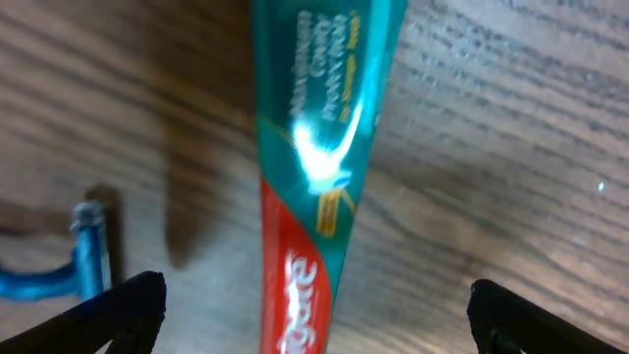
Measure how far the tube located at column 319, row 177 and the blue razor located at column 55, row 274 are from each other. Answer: Going straight from the tube located at column 319, row 177 to the blue razor located at column 55, row 274 covers 8.3 centimetres.
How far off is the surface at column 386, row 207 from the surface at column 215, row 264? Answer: Between the surface at column 215, row 264 and the surface at column 386, row 207, the distance is 5.8 centimetres.
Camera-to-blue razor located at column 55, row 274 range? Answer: The blue razor located at column 55, row 274 has a depth from the camera of 9.1 centimetres.
